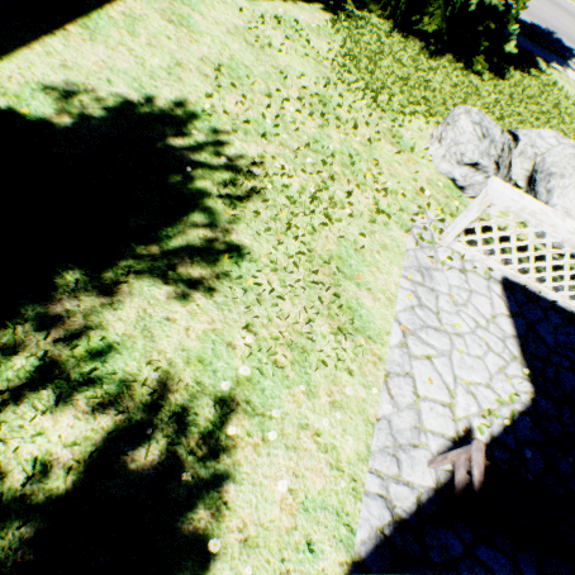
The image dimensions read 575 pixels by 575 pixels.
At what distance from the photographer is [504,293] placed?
5669 millimetres

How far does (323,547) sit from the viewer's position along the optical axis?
312cm

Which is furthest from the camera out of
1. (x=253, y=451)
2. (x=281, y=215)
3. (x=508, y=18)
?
(x=508, y=18)

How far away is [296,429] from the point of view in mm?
3587

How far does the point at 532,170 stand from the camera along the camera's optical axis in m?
7.04

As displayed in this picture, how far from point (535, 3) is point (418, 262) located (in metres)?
19.4

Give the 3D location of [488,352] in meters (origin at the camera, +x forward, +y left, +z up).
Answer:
(4.90, -2.52, -0.82)

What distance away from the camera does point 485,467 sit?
11.3 feet

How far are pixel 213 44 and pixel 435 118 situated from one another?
14.2 ft

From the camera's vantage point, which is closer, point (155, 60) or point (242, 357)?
point (242, 357)

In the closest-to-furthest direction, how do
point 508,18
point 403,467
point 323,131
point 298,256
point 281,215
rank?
point 403,467 < point 298,256 < point 281,215 < point 323,131 < point 508,18

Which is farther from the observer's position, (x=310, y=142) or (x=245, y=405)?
(x=310, y=142)

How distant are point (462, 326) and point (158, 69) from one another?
17.7ft

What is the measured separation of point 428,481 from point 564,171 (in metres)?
5.39

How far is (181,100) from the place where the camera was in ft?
18.4

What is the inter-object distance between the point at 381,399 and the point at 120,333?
8.37 ft

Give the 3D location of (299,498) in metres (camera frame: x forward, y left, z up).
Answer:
(3.27, -0.11, -1.74)

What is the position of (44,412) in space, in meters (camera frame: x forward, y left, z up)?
(3.04, 1.77, -0.92)

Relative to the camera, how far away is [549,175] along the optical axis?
6458 mm

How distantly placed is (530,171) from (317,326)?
6.04 m

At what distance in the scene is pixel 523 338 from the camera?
527 cm

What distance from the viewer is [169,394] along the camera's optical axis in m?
3.41

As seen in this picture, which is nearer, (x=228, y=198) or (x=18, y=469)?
(x=18, y=469)
